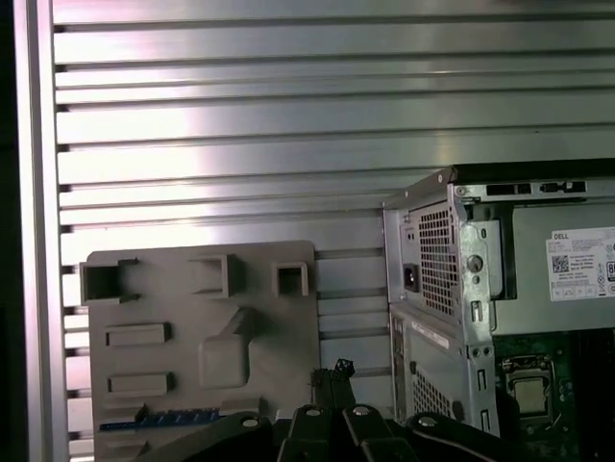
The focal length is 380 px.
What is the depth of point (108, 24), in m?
0.38
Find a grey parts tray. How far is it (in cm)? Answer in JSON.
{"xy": [202, 327], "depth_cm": 36.4}
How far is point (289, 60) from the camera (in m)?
0.38
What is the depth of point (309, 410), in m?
0.12
